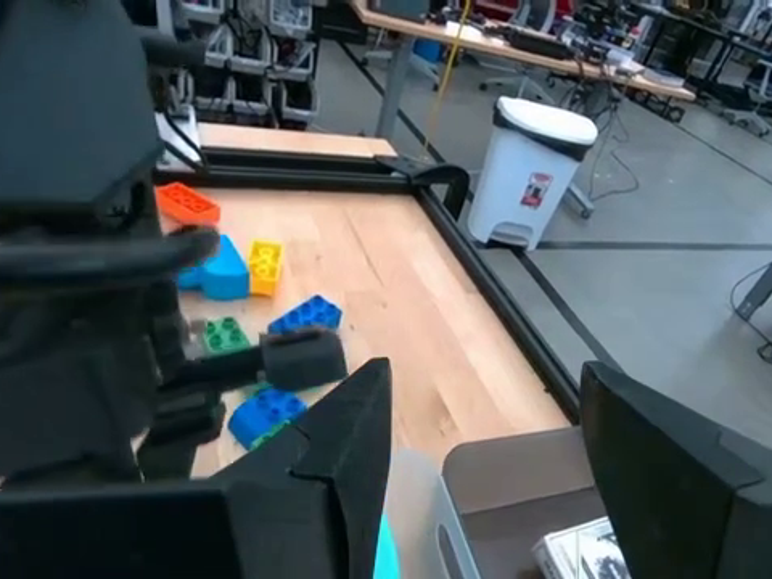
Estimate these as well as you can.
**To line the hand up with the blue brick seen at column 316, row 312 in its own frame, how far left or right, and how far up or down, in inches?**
left by 5.0in; down by 5.1in

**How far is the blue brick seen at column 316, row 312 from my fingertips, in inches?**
15.3in

